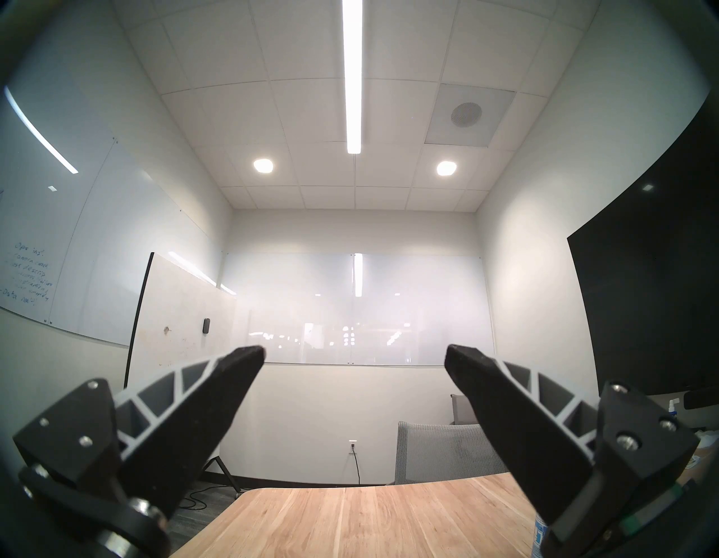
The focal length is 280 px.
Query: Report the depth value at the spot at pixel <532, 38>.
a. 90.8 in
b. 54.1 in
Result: b.
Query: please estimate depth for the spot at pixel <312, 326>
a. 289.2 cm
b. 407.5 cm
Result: a.
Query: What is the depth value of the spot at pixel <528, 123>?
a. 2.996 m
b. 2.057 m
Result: b.
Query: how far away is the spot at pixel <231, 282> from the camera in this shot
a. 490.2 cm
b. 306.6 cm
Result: b.
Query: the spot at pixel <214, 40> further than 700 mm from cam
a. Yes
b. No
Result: a.
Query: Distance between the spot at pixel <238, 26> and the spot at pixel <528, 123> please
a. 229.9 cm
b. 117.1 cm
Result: a.
